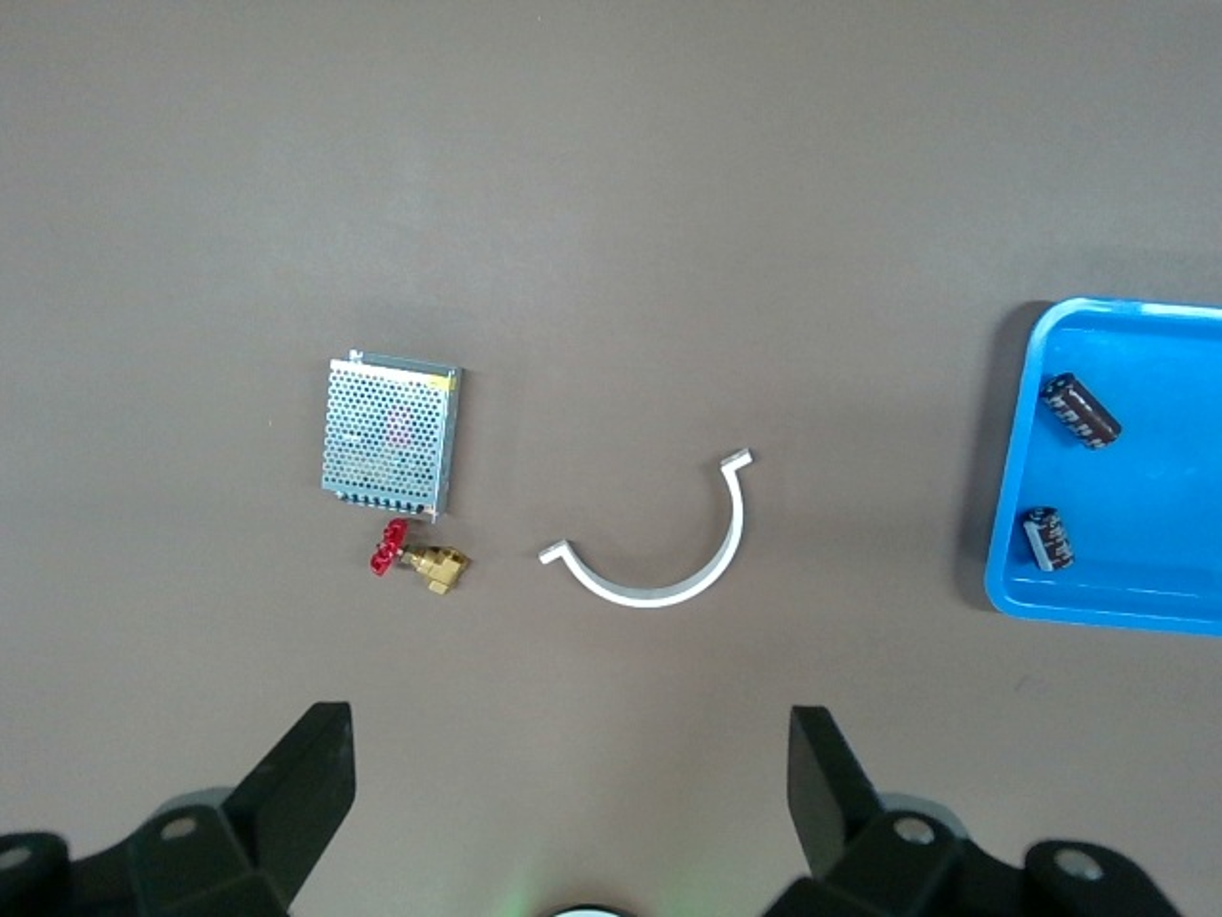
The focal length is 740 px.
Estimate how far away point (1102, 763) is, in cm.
66.8
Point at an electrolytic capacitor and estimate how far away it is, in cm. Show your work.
Position in the image: (1062, 392)
Opposite edges: (1051, 381), (1109, 442)
Apparent span = sqrt((1109 - 1051)^2 + (442 - 381)^2) = 84 px
Physical span ≈ 6.5 cm
Distance from the camera = focal length * physical span / apparent span = 740 * 6.5 / 84 = 57.3 cm
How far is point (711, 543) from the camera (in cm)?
64.6
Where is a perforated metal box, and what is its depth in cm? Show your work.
Position in the image: (392, 409)
Opposite edges: (380, 507), (397, 357)
Apparent span = sqrt((397 - 380)^2 + (507 - 357)^2) = 151 px
Physical span ≈ 12.6 cm
Distance from the camera = focal length * physical span / apparent span = 740 * 12.6 / 151 = 61.7 cm
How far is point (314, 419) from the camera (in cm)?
64.4
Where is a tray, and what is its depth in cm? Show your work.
Position in the image: (1138, 501)
Opposite edges: (1102, 622), (1126, 300)
Apparent span = sqrt((1126 - 1102)^2 + (622 - 300)^2) = 323 px
Physical span ≈ 26.1 cm
Distance from the camera = focal length * physical span / apparent span = 740 * 26.1 / 323 = 59.8 cm
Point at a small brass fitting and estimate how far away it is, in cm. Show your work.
Position in the image: (440, 564)
Opposite edges: (420, 547), (457, 580)
Apparent span = sqrt((457 - 420)^2 + (580 - 547)^2) = 50 px
Physical span ≈ 4.4 cm
Distance from the camera = focal length * physical span / apparent span = 740 * 4.4 / 50 = 65.1 cm
